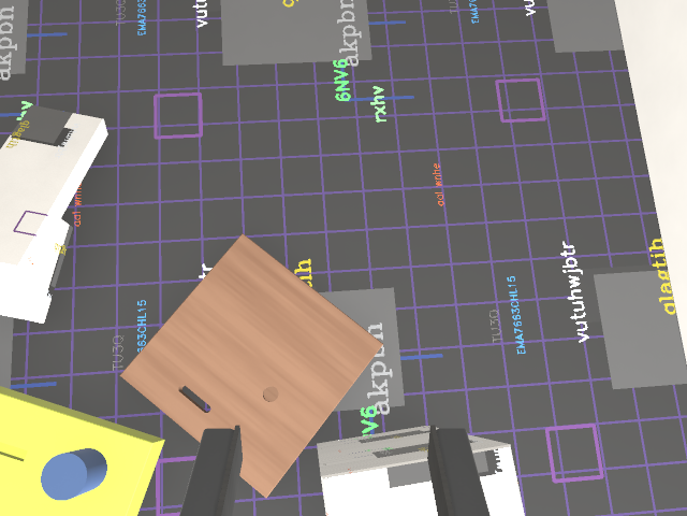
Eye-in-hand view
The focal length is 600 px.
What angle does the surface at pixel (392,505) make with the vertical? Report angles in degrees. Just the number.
90

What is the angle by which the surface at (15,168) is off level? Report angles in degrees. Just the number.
23

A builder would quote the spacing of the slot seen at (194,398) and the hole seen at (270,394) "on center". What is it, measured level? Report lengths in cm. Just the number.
4.6

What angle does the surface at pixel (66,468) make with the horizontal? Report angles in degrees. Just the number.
0

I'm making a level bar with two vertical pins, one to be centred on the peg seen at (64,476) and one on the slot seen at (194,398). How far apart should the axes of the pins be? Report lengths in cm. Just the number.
6.7

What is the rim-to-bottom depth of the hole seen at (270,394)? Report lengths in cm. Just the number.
0.7

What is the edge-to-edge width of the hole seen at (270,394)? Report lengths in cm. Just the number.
1.0

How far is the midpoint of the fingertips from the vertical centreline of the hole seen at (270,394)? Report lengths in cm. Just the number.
3.4

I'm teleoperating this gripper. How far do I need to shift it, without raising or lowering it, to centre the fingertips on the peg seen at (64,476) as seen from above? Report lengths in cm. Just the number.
13.4

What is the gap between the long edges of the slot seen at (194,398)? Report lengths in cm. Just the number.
0.5

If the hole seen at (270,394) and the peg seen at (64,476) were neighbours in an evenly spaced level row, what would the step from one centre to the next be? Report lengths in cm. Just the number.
10.8

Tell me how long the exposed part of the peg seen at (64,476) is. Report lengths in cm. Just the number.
3.1

